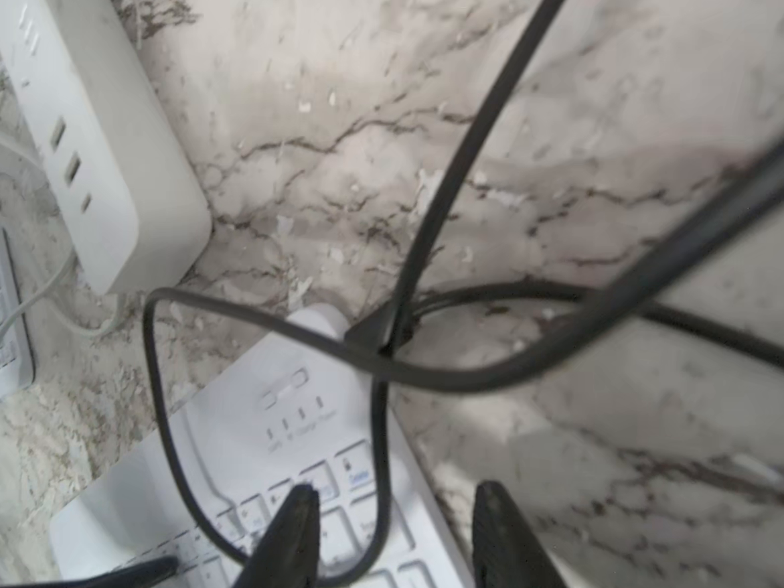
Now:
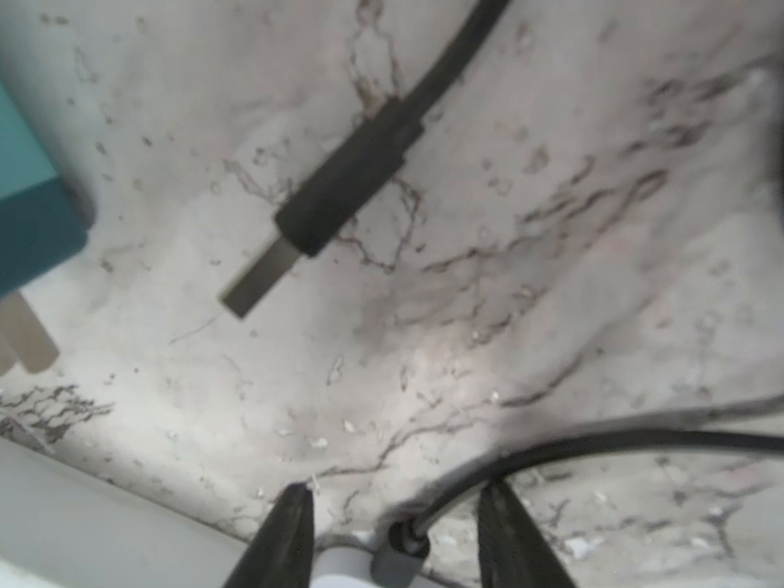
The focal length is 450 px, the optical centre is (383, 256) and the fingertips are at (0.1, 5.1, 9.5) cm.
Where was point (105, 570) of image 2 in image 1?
[116, 114]
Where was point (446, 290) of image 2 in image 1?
out of view
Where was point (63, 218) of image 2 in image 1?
out of view
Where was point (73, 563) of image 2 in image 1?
[102, 95]
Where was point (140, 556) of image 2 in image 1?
[139, 131]
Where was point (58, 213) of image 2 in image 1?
out of view
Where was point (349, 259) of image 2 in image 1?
out of view
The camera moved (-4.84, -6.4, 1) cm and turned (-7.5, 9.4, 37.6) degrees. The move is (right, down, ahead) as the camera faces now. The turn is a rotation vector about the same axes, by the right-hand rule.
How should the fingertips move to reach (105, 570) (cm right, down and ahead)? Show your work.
Same point in image 1: (116, 114)
Lens distortion: small, but non-square pixels can throw off triangulation
Depth by eye ≈ 11.3 cm
Right of the camera ≈ -7.0 cm
Down from the camera ≈ 7.4 cm
Offset = (right, down, depth) - fingertips = (-7.0, 7.4, 11.3) - (0.1, 5.1, 9.5) = (-7.1, 2.3, 1.8) cm
Between the fingers? no
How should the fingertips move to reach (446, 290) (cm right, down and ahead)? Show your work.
Same point in image 1: out of view, so can't triangulate
Depth by eye ≈ 7.6 cm
Right of the camera = (x - centre x) * depth / focal length = (446 - 383) * 7.6 / 450 = 1.1 cm
Down from the camera = (y - centre y) * depth / focal length = (290 - 256) * 7.6 / 450 = 0.6 cm
Offset = (right, down, depth) - fingertips = (1.1, 0.6, 7.6) - (0.1, 5.1, 9.5) = (1.0, -4.5, -1.9) cm
Between the fingers? no
